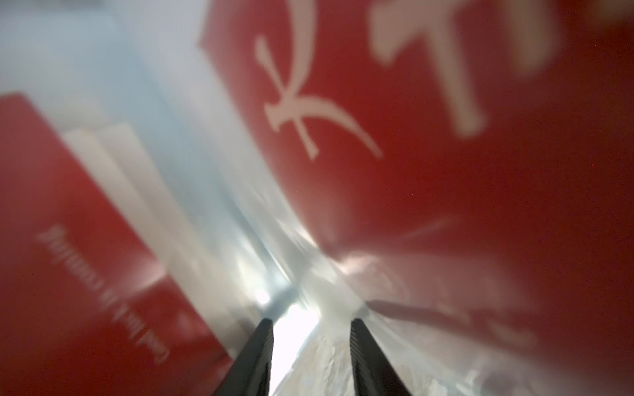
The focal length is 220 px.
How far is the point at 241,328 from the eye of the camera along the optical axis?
0.091 m

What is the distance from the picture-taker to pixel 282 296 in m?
0.106

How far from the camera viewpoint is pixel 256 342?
78 millimetres

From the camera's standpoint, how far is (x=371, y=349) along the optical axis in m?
0.075

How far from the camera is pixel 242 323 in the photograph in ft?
0.300

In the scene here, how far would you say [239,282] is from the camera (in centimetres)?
9.3
